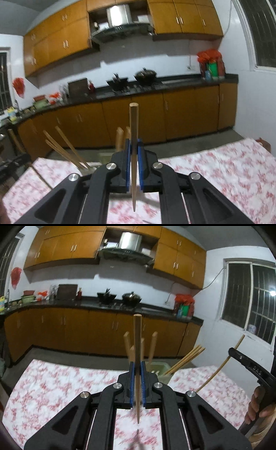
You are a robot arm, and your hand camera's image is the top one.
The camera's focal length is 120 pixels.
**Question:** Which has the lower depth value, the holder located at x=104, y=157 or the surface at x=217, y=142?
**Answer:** It's the holder located at x=104, y=157.

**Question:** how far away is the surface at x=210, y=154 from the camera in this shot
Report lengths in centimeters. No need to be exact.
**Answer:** I'd estimate 44 cm.

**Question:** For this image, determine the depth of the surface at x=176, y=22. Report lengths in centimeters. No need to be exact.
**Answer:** 132 cm from the camera.

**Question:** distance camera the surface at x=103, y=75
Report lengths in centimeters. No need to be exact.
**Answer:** I'd say 195 cm.

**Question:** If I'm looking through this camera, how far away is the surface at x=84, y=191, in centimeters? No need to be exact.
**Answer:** The camera is 6 cm from the surface at x=84, y=191.

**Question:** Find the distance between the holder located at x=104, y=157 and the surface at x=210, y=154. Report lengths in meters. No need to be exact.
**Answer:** About 0.43 m apart.

